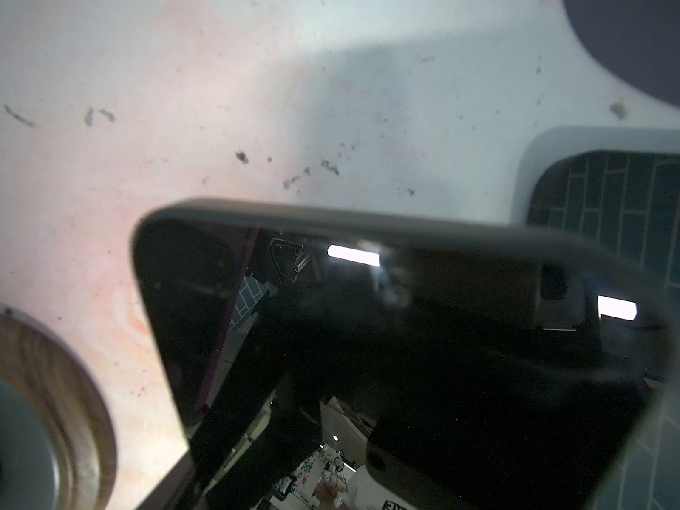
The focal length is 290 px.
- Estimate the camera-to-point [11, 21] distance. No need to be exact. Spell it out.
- Eight centimetres.
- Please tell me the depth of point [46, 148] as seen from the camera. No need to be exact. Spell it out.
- Nine centimetres.
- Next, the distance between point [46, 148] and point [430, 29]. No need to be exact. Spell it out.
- Twelve centimetres.
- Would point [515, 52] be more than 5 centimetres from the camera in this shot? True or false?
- True.
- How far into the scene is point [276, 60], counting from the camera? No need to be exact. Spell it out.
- Eight centimetres.
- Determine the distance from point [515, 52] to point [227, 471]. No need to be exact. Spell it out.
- Thirteen centimetres.
